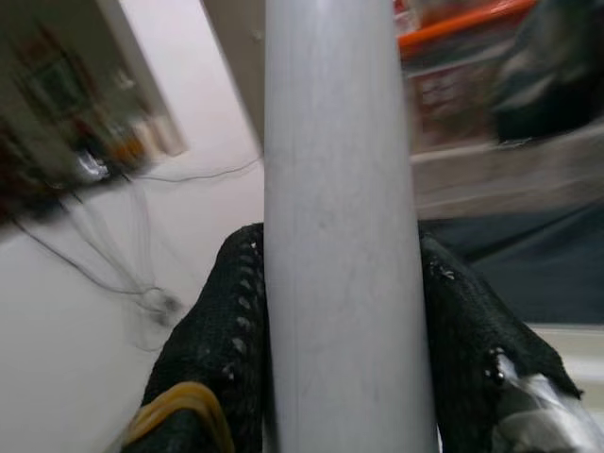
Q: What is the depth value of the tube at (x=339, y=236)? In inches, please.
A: 3
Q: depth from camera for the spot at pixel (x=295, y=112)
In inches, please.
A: 3
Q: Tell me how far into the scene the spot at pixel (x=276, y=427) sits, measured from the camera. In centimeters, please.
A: 7
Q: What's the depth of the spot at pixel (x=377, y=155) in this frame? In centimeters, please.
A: 7
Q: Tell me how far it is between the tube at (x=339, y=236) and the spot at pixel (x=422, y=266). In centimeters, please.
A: 2
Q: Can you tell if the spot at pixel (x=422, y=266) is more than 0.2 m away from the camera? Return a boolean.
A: false
